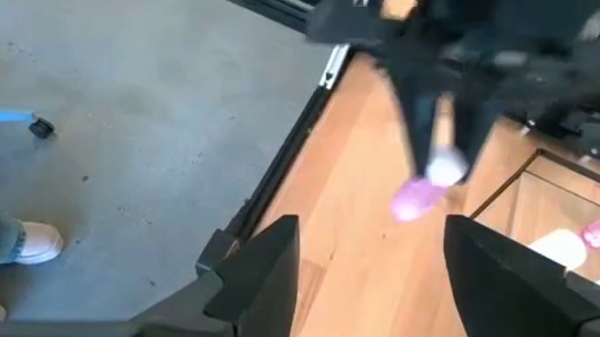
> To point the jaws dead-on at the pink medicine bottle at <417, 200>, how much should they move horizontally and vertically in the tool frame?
right: 2.2 inches, down: 2.8 inches
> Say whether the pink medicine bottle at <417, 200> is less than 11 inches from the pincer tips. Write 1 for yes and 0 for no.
1
